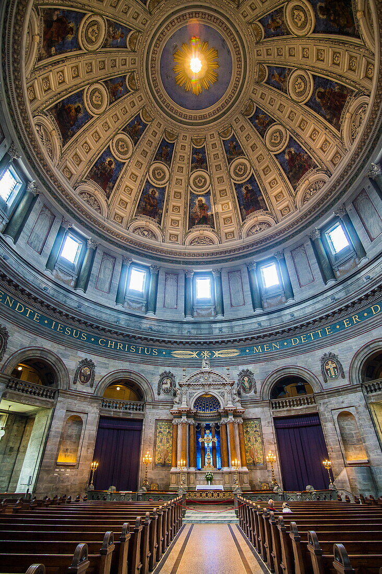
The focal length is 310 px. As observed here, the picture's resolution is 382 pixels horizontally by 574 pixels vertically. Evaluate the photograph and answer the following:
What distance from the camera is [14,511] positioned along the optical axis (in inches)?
368

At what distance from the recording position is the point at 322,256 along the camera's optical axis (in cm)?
2500

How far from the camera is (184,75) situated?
31031mm

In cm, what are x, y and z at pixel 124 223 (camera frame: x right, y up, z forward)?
(-658, 627, 3088)

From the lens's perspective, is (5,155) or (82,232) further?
(82,232)

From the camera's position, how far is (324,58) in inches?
974

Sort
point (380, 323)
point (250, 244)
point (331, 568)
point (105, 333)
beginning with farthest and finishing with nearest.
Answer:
1. point (250, 244)
2. point (105, 333)
3. point (380, 323)
4. point (331, 568)

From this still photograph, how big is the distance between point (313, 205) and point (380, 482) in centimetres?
1982

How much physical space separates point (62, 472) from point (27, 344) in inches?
307

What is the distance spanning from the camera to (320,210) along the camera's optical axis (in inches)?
1023

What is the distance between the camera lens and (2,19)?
15.4 metres

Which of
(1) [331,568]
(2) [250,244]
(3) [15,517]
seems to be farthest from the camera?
(2) [250,244]

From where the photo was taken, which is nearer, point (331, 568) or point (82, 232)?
point (331, 568)

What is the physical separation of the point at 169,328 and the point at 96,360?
7066 millimetres

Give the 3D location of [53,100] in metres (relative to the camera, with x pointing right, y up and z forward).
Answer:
(-10.59, 14.33, 24.05)

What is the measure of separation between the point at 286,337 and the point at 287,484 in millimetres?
9849

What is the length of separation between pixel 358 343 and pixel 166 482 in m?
15.7

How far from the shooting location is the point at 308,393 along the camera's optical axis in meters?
24.1

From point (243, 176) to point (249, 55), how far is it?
34.8 feet

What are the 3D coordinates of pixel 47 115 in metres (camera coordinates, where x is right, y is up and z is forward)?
(-10.97, 13.12, 23.83)

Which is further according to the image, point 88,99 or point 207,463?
point 88,99

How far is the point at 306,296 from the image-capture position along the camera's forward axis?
25.0m

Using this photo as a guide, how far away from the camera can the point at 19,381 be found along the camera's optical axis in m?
17.8
